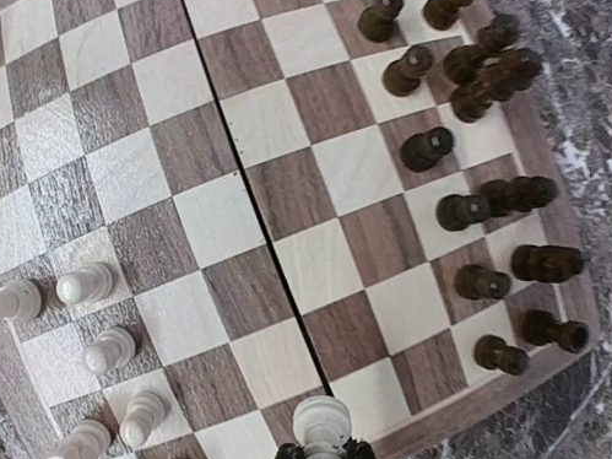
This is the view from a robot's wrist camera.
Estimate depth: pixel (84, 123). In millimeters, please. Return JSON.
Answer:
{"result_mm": 156}
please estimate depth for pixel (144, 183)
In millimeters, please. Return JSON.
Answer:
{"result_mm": 158}
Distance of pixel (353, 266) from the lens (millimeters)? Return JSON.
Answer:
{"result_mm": 166}
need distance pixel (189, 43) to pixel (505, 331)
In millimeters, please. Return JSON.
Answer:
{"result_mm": 189}
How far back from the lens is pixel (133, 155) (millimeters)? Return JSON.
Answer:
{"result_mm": 158}
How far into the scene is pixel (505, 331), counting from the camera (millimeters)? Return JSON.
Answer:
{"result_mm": 174}
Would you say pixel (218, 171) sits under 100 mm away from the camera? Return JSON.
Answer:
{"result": false}
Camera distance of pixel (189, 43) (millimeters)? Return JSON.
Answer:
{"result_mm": 162}
